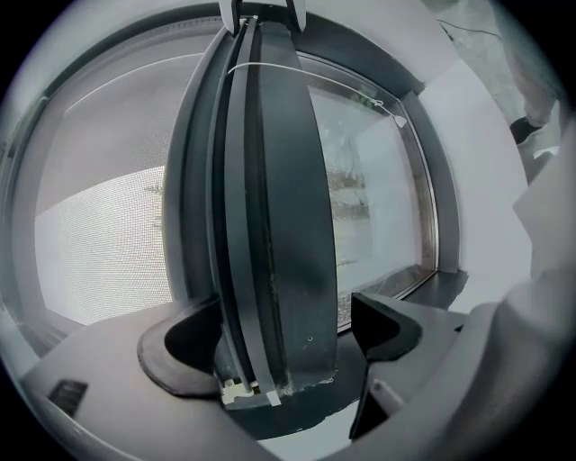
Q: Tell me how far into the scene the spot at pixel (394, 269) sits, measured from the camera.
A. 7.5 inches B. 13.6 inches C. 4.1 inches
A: B
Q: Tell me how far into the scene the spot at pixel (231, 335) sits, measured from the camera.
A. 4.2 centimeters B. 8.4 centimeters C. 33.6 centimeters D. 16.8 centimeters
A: B
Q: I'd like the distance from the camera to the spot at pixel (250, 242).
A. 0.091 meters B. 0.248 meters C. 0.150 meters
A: A
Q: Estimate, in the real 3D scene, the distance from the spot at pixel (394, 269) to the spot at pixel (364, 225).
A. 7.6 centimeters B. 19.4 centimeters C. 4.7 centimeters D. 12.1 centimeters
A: B
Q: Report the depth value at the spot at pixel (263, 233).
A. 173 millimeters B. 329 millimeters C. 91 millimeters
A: C
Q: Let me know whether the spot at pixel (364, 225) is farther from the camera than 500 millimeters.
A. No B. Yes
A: A
